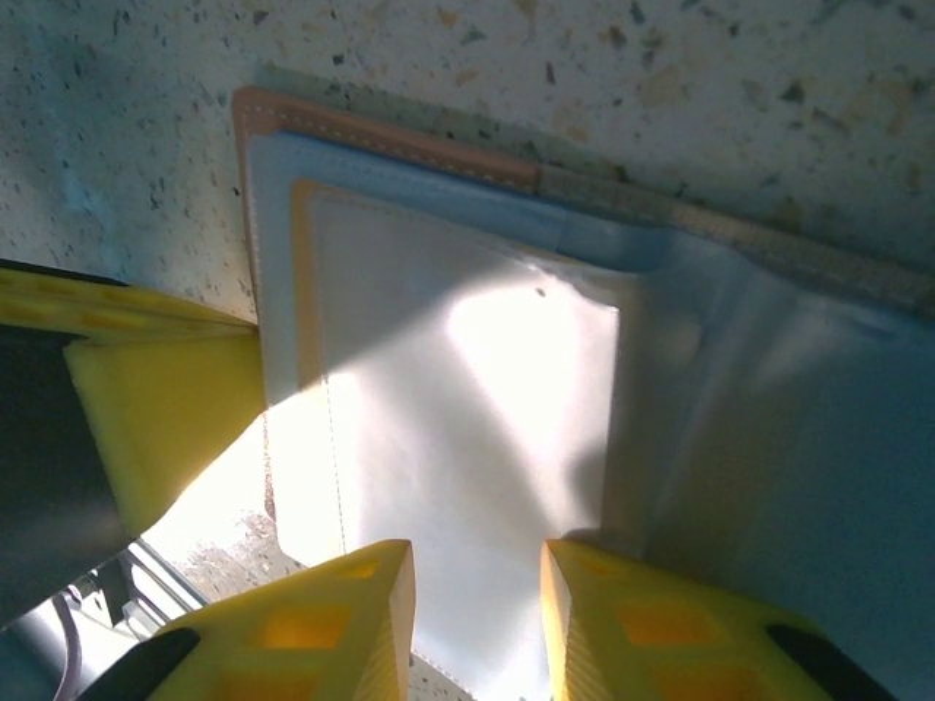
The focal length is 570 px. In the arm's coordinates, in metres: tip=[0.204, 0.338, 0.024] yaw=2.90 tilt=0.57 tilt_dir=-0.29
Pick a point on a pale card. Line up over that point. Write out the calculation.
Pale card: pixel (468, 438)
Going straight down, the gripper lands at: (495, 547)
Gap right in the image ≈ -0.005 m
Gap up in the image ≈ 0.020 m
Image right, in the arm's axes = (cos(yaw), sin(yaw)) = (cos(2.90), sin(2.90)) = (-0.971, 0.239)
Image up, in the arm's axes = (-sin(yaw), cos(yaw)) = (-0.239, -0.971)
Move = gap right × image right + gap up × image up = -0.005 × (-0.971, 0.239) + 0.020 × (-0.239, -0.971) = (0.000, -0.021) m
Target = tip + move = (0.204, 0.338) + (0.000, -0.021) = (0.204, 0.317) m
Distance to move = √(0.000² + (-0.021)²) = 0.021 m
Lined up before moving (within 0.02 m)? 0.021 ≥ 0.02, so no
